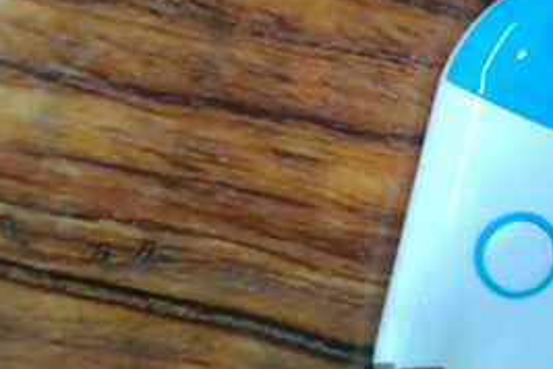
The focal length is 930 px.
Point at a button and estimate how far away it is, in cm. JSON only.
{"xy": [516, 251], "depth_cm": 27.3}
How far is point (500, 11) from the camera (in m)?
0.27
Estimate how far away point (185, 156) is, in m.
0.27
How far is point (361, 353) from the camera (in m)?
0.30
